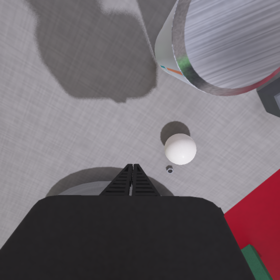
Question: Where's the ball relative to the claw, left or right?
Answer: right

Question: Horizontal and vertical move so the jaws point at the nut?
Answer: 2.0 inches to the right; 2.6 inches down

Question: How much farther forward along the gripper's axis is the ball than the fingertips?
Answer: about 1.9 inches

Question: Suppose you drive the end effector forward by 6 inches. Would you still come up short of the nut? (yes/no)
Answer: no

